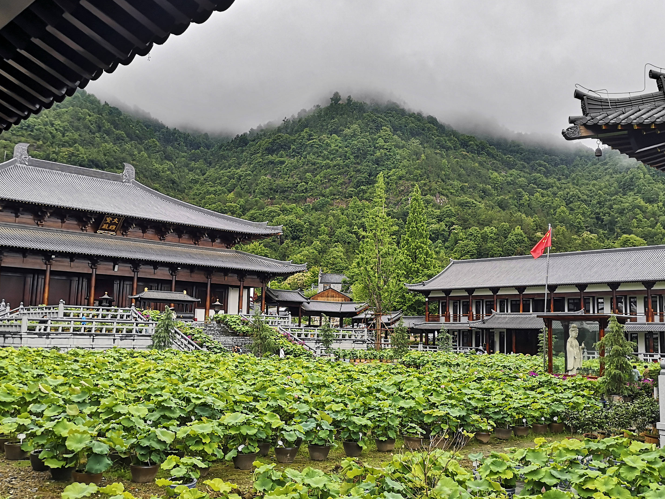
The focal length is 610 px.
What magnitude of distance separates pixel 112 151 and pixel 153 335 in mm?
59202

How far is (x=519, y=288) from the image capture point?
35.2 m

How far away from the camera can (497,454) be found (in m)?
5.30

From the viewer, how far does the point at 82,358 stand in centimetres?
1377

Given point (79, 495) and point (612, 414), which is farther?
point (612, 414)

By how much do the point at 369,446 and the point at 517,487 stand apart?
3201mm

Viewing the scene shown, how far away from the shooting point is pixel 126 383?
8969 mm

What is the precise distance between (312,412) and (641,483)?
176 inches

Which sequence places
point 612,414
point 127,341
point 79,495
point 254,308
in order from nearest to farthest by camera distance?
point 79,495
point 612,414
point 127,341
point 254,308

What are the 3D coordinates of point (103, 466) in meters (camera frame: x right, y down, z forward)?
(-2.07, 1.97, 5.66)

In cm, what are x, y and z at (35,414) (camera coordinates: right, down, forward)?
(-349, 194, 739)

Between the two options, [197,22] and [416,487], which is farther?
[416,487]

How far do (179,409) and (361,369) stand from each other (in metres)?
8.28

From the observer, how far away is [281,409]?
28.0 ft

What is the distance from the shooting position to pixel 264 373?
1240 cm

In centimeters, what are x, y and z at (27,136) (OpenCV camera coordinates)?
(-3231, -1205, 6659)

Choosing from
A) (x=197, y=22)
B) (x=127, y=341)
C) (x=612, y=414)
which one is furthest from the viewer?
(x=127, y=341)

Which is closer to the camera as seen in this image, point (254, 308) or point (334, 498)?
point (334, 498)

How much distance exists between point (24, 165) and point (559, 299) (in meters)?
30.3

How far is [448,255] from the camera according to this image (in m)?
67.4

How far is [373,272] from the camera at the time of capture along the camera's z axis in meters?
28.3

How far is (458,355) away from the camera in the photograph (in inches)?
953

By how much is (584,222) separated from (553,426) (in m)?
67.7
